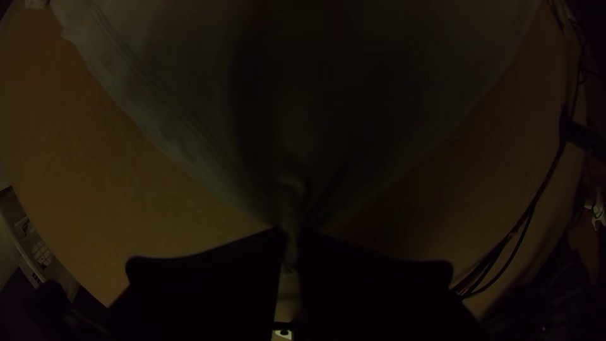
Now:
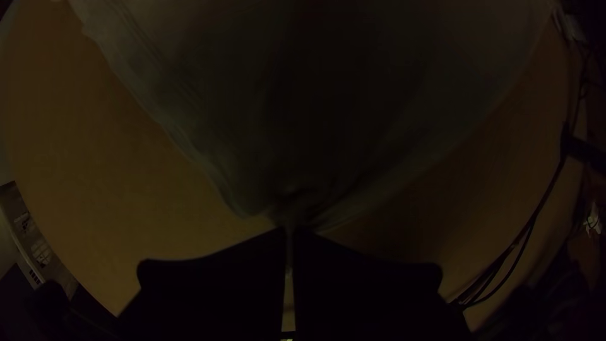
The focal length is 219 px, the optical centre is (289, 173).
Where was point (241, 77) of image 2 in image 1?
[203, 63]
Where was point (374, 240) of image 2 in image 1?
[355, 228]
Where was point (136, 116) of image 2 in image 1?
[111, 110]
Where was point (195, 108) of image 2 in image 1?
[162, 98]
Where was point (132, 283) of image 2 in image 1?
[122, 276]
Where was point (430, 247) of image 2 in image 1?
[418, 236]
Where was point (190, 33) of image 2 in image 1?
[156, 25]
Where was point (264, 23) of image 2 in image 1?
[225, 7]
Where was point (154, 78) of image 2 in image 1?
[125, 72]
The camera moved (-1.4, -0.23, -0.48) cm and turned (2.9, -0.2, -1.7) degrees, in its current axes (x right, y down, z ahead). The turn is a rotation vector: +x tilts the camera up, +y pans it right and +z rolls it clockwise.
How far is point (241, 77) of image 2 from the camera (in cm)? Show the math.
Same point in image 1: (203, 63)
Lens distortion: too large to triangulate
Estimated depth ~ 8.6 cm
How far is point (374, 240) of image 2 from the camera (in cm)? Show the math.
Same point in image 1: (355, 228)
Lens distortion: too large to triangulate
Estimated depth ~ 11.5 cm
